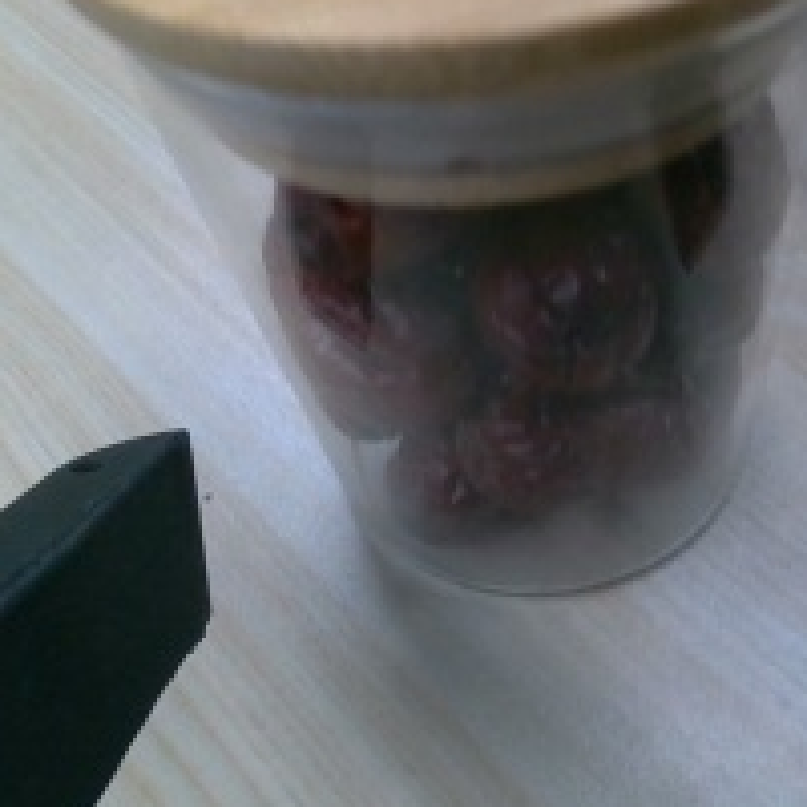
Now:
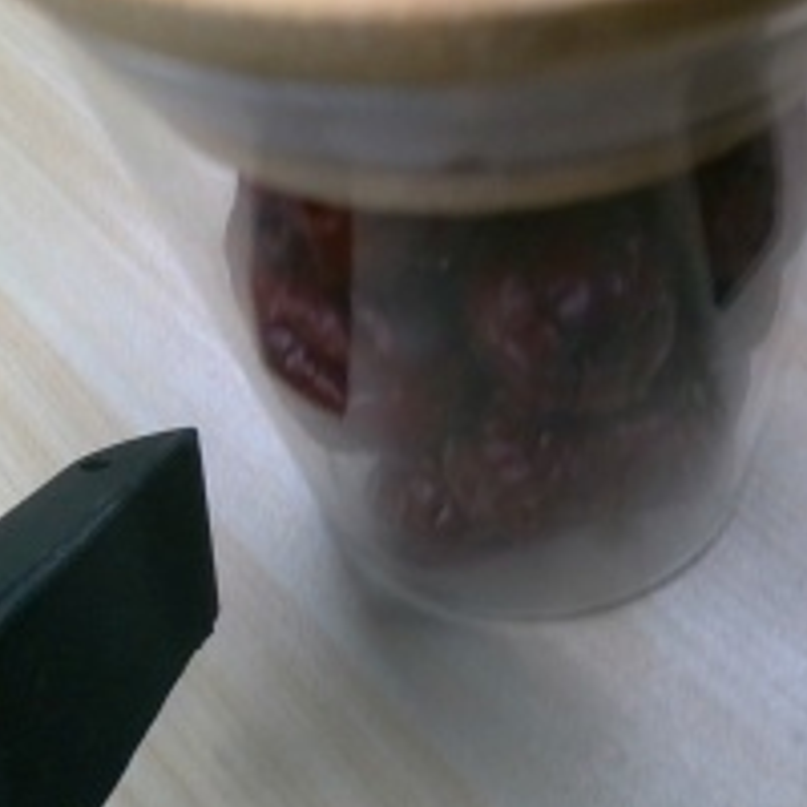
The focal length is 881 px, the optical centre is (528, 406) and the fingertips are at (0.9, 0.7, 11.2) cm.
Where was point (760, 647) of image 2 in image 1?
[751, 622]
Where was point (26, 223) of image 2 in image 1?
[80, 245]
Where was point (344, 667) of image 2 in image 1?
[368, 640]
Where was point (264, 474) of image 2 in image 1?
[296, 467]
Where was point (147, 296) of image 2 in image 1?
[189, 309]
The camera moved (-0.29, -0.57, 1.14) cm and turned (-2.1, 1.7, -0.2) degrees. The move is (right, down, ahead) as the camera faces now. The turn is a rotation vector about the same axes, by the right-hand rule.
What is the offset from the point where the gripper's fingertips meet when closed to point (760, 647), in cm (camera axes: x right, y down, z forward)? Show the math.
Match in image 1: (751, 622)
Lens distortion: small
With the camera's turn undone = (751, 622) rotated by (2.1, -1.7, 0.2) degrees = (721, 587)
Disparity in y = 587 - 647 = -60 px
Pixels from centre = 587 - 406 = 181 px
Depth = (focal length * move down - pixels from centre * move ahead) / disparity = (881 * (-0.57) - 181 * 1.14) / (-60) = (-502.17 - 206.34) / (-60) = -708.51 / (-60) = 11.8 cm
Right of the camera = (x - centre x) * depth / focal length = (760 - 528) * 11.8 / 881 = 3.1 cm
Down from the camera = (y - centre y) * depth / focal length = (647 - 406) * 11.8 / 881 = 3.2 cm
From the fingertips = (right, down, depth) - fingertips = (3.1, 3.2, 11.8) - (0.9, 0.7, 11.2) = (2.2, 2.5, 0.6) cm
Between the fingers? no
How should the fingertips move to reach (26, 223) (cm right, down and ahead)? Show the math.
Match in image 1: (80, 245)
Lens distortion: small
With the camera's turn undone = (80, 245) rotated by (2.1, -1.7, 0.2) degrees = (44, 207)
Disparity in x = 44 - 26 = 18 px
Pixels from centre = 44 - 528 = -484 px
Depth = (focal length * move right - pixels from centre * move ahead) / disparity = (881 * (-0.29) - (-484) * 1.14) / 18 = (-255.49 - (-551.76)) / 18 = 296.27 / 18 = 16.5 cm
Right of the camera = (x - centre x) * depth / focal length = (26 - 528) * 16.5 / 881 = -9.4 cm
Down from the camera = (y - centre y) * depth / focal length = (223 - 406) * 16.5 / 881 = -3.4 cm
From the fingertips = (right, down, depth) - fingertips = (-9.4, -3.4, 16.5) - (0.9, 0.7, 11.2) = (-10.3, -4.1, 5.3) cm
Between the fingers? no
